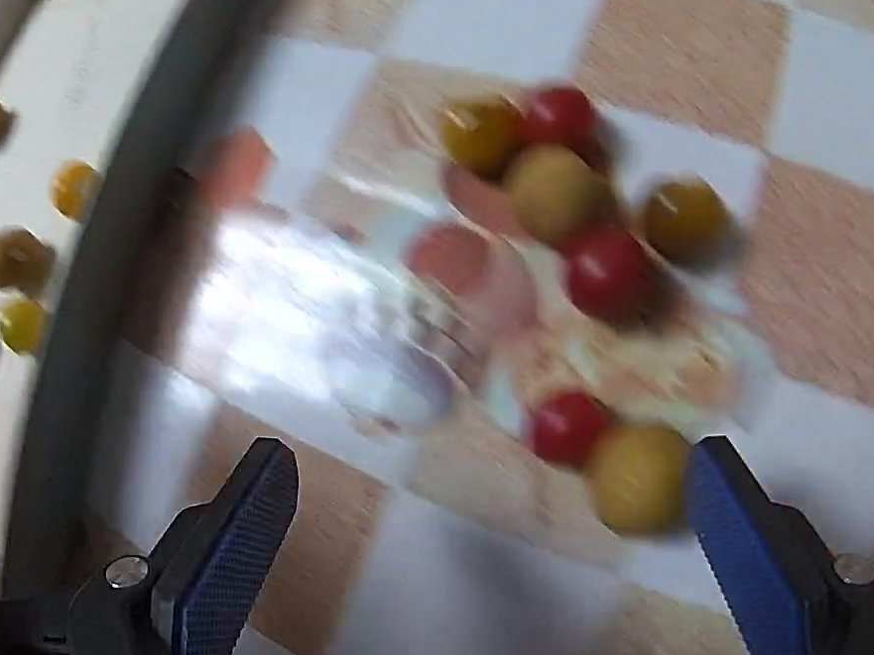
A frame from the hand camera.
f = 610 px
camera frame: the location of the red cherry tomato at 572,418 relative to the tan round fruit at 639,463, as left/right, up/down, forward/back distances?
left: 0.014m, up: 0.008m, forward: 0.012m
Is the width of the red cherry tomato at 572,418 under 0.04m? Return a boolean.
true
